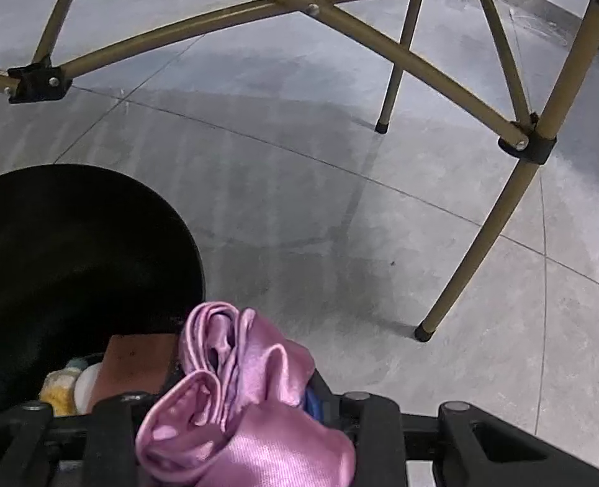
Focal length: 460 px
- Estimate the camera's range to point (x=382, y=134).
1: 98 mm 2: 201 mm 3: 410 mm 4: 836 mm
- 4
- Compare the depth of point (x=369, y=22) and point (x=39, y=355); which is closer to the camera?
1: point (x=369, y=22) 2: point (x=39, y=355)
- 2
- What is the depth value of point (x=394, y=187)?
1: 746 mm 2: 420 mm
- 1
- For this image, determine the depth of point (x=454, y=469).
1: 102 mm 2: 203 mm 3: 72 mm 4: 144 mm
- 3
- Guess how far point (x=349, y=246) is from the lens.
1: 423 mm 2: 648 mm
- 2
